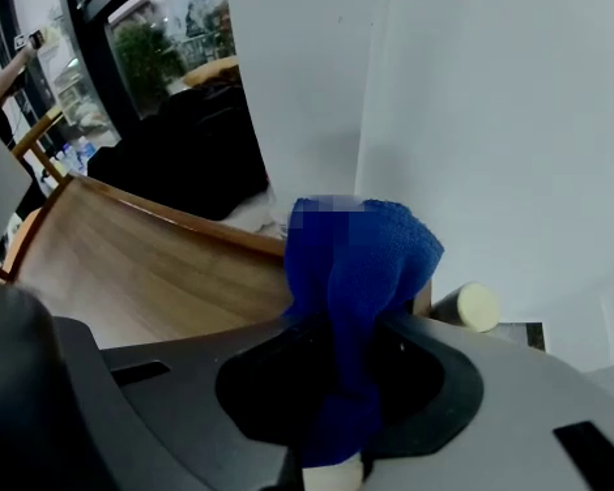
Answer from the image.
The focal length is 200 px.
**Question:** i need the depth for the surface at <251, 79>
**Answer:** about 0.111 metres

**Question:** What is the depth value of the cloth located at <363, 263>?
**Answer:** about 0.098 metres

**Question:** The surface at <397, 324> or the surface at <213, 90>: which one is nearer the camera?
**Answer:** the surface at <397, 324>

